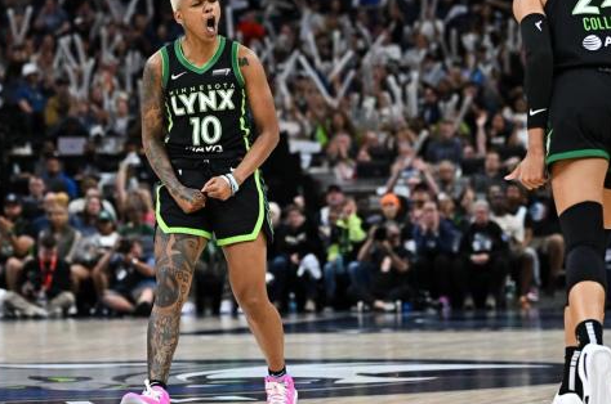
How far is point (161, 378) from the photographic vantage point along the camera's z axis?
6.92 metres

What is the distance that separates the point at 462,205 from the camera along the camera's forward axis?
20.5m

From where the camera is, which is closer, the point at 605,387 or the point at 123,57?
the point at 605,387

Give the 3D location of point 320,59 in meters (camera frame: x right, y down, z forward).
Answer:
(0.22, -2.12, 25.21)

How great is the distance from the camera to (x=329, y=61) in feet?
82.8

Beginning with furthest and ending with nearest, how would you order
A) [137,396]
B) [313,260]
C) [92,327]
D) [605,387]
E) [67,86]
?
[67,86]
[313,260]
[92,327]
[137,396]
[605,387]

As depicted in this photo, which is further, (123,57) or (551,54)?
(123,57)

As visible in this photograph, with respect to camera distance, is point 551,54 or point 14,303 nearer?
point 551,54

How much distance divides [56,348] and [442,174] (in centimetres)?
869

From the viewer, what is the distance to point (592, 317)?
19.7 ft

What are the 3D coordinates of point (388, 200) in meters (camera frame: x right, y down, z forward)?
(0.99, -0.02, 20.29)

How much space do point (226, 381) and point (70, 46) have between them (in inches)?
719

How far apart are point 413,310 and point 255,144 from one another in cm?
1258

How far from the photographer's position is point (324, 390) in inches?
339

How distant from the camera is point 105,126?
79.6ft

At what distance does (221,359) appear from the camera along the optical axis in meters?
11.3

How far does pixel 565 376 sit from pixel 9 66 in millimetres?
20601

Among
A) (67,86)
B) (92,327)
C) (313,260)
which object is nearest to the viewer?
(92,327)

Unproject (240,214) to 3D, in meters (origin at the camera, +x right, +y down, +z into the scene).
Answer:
(-0.27, 0.05, 7.10)

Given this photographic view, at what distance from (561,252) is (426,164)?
273cm

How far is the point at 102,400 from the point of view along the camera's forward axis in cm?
827

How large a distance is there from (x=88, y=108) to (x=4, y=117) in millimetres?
1276

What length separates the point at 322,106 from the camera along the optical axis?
23469 millimetres
